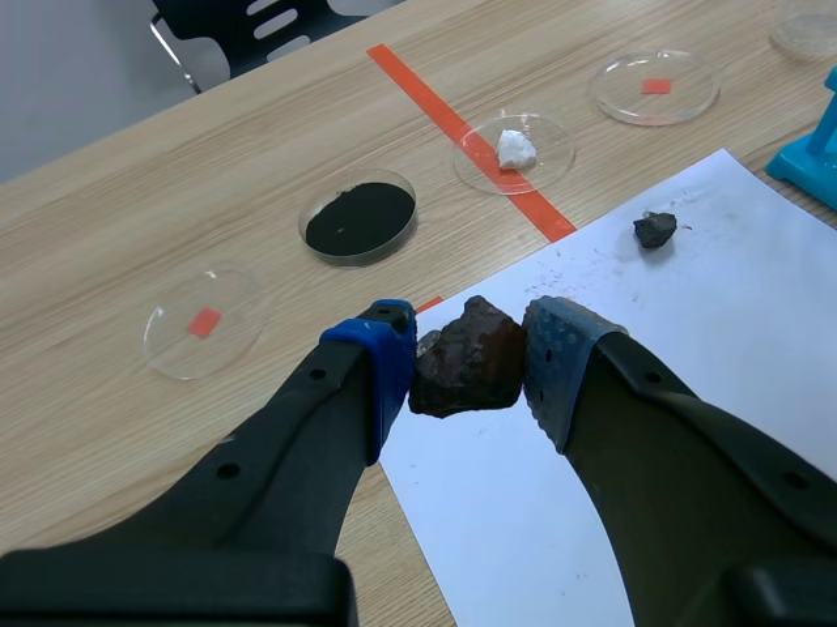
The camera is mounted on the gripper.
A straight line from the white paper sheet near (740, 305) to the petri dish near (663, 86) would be 0.211 m long.
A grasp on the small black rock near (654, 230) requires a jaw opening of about 0.025 m.
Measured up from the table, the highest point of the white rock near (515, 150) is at 0.016 m.
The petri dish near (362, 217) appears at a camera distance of 0.382 m.
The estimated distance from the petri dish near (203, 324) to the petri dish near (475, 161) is 0.234 m.
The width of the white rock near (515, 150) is 0.027 m.
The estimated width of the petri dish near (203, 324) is 0.091 m.
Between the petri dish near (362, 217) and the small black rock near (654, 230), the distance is 0.199 m.
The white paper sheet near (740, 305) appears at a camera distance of 0.287 m.
